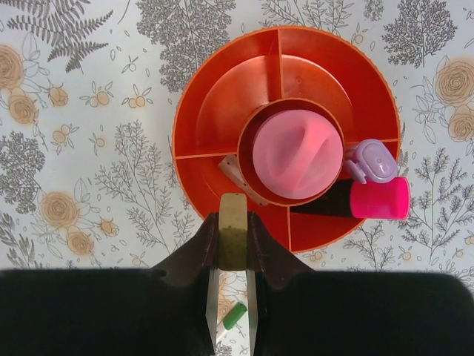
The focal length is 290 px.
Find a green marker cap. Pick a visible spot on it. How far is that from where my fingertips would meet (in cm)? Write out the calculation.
Where the fingertips would meet: pixel (234, 218), depth ≈ 14.9 cm
Green marker cap: pixel (235, 315), depth ≈ 31.9 cm
Forward = object depth - fingertip depth = 31.9 - 14.9 = 17.0 cm
Right of the fingertips ≈ -0.1 cm
Down from the fingertips ≈ 12.9 cm
Straight-line distance = √(forward² + right² + down²) = √(17.0² + (-0.1)² + 12.9²) = 21.3 cm
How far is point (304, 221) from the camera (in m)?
0.230
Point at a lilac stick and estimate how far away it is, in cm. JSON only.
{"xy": [372, 161], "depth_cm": 14.0}
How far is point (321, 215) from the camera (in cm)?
22.1
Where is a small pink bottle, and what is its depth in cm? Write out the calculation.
Pixel: (296, 154)
Edges: (252, 155), (342, 155)
Apparent span = 342 - 252 = 90 px
Physical span ≈ 4.1 cm
Distance from the camera = focal length × physical span / apparent span = 290 × 4.1 / 90 = 13.2 cm
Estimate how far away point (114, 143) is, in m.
0.288
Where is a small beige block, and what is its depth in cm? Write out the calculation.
Pixel: (232, 230)
Edges: (232, 193), (232, 270)
Apparent span = 270 - 193 = 77 px
Physical span ≈ 3.5 cm
Distance from the camera = focal length × physical span / apparent span = 290 × 3.5 / 77 = 13.2 cm
